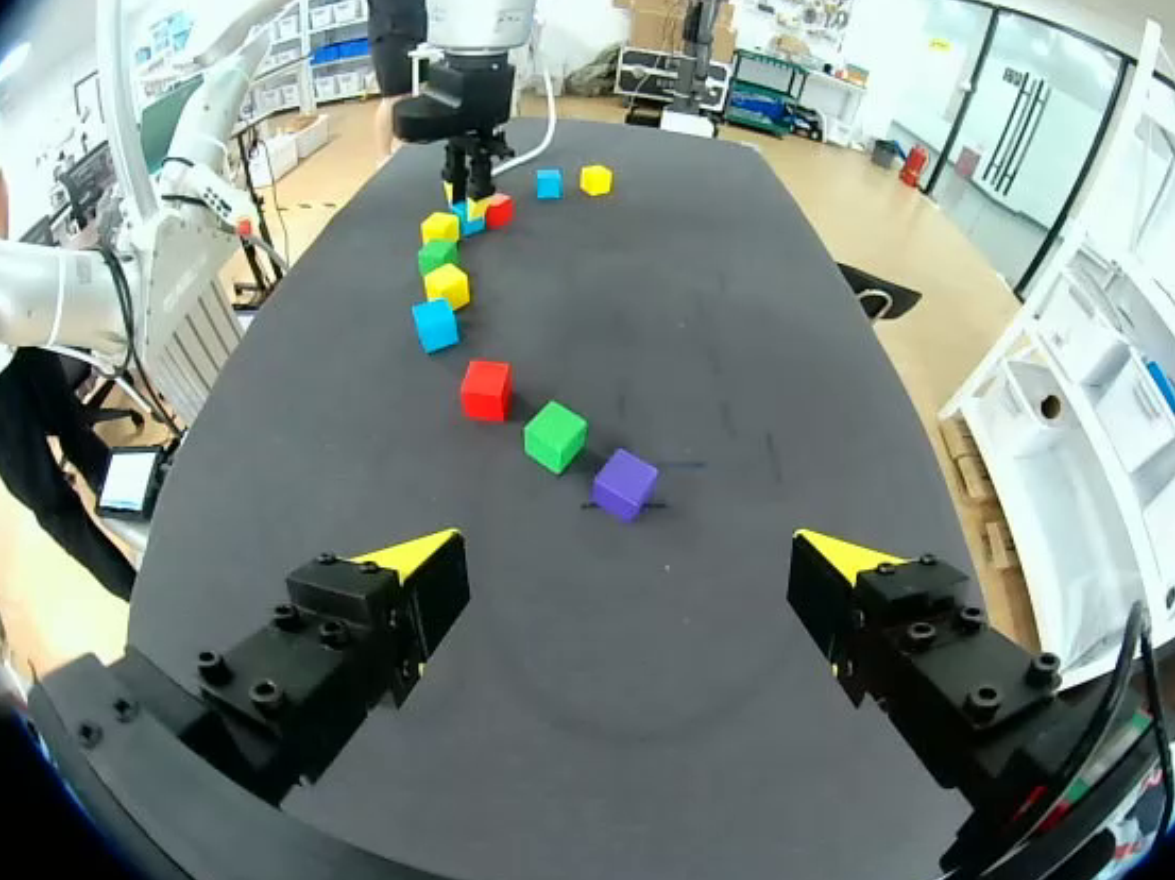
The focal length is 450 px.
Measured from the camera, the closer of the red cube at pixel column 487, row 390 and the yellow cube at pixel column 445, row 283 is the red cube.
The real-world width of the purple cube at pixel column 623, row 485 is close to 1.3 inches.
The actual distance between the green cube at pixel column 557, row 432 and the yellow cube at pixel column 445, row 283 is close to 7.4 inches.
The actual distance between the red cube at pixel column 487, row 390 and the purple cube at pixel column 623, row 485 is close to 4.5 inches.
